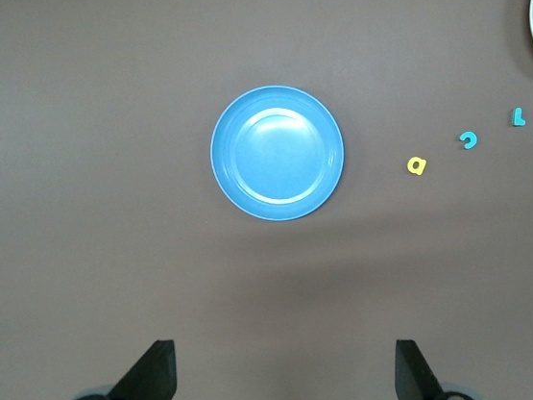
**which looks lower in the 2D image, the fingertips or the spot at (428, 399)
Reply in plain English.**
The spot at (428, 399) is lower in the 2D image.

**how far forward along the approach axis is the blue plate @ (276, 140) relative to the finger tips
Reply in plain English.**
Ignoring sideways offset, the blue plate is ahead of the fingertips along the gripper's axis by 40.9 cm.

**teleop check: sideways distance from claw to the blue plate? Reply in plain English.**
With respect to the gripper tips, the lateral displacement of the blue plate is 4.2 cm left.

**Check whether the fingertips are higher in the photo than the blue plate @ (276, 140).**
No.

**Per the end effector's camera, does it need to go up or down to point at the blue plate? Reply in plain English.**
To line up on the blue plate, the camera view shows the gripper should go up.

